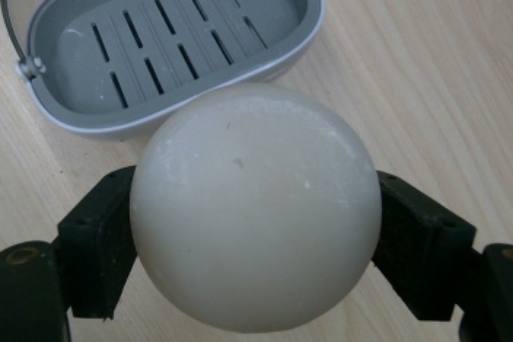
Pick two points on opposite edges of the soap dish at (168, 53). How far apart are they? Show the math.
True size ≈ 10.3 cm
Edges: (42, 63), (283, 63)
Size in pixels = 283 − 42 = 241 px
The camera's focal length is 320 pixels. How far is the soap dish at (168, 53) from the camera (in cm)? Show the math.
Distance = focal length × true size / size in pixels = 320 × 10.3 / 241 = 13.7 cm
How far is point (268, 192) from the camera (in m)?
0.073
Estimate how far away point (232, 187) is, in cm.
7.3
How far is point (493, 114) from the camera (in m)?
0.198
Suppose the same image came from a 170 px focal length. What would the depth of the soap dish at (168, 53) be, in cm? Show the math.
Distance = focal length × true size / size in pixels = 170 × 10.3 / 241 = 7.3 cm
